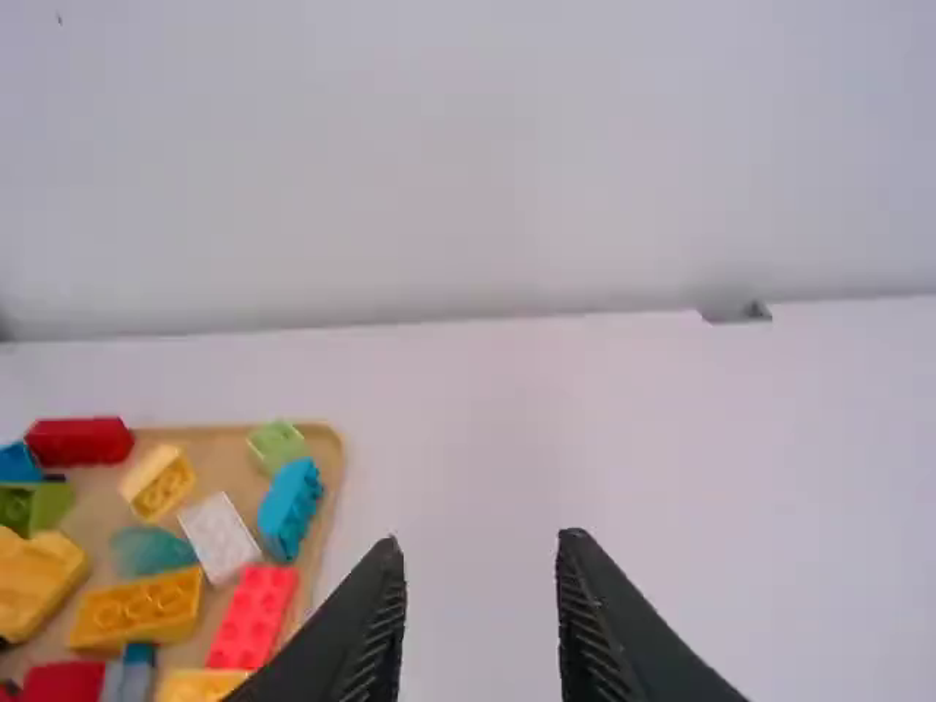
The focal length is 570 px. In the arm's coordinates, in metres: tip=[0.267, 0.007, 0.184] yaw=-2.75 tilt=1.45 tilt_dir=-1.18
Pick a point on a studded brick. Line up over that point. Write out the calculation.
Studded brick: pixel (139, 609)
Spot straight below the gripper: below the image
Gap right in the image ≈ -0.198 m
Gap up in the image ≈ 0.124 m
Image right, in the arm's axes = (cos(yaw), sin(yaw)) = (cos(-2.75), sin(-2.75)) = (-0.924, -0.382)
Image up, in the arm's axes = (-sin(yaw), cos(yaw)) = (0.382, -0.924)
Move = gap right * image right + gap up * image up = -0.198 * (-0.924, -0.382) + 0.124 * (0.382, -0.924) = (0.230, -0.039) m
New position = tip + move = (0.267, 0.007) + (0.230, -0.039) = (0.497, -0.032) m
Length of the move = sqrt(0.230^2 + (-0.039)^2) = 0.233 m
Lined up before moving (within 0.02 m)? 0.233 >= 0.02, so no
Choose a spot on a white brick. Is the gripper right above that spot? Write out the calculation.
White brick: pixel (221, 537)
Spot straight below the gripper: below the image
Gap right in the image ≈ -0.174 m
Gap up in the image ≈ 0.177 m
Image right, in the arm's axes = (cos(yaw), sin(yaw)) = (cos(-2.75), sin(-2.75)) = (-0.924, -0.382)
Image up, in the arm's axes = (-sin(yaw), cos(yaw)) = (0.382, -0.924)
Move = gap right * image right + gap up * image up = -0.174 * (-0.924, -0.382) + 0.177 * (0.382, -0.924) = (0.228, -0.097) m
New position = tip + move = (0.267, 0.007) + (0.228, -0.097) = (0.495, -0.090) m
Length of the move = sqrt(0.228^2 + (-0.097)^2) = 0.248 m
Lined up (within 0.02 m)? 0.248 >= 0.02, so no
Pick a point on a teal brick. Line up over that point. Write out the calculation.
Teal brick: pixel (290, 506)
Spot straight below the gripper: below the image
Gap right in the image ≈ -0.128 m
Gap up in the image ≈ 0.184 m
Image right, in the arm's axes = (cos(yaw), sin(yaw)) = (cos(-2.75), sin(-2.75)) = (-0.924, -0.382)
Image up, in the arm's axes = (-sin(yaw), cos(yaw)) = (0.382, -0.924)
Move = gap right * image right + gap up * image up = -0.128 * (-0.924, -0.382) + 0.184 * (0.382, -0.924) = (0.189, -0.121) m
New position = tip + move = (0.267, 0.007) + (0.189, -0.121) = (0.456, -0.114) m
Length of the move = sqrt(0.189^2 + (-0.121)^2) = 0.224 m
Lined up before moving (within 0.02 m)? 0.224 >= 0.02, so no
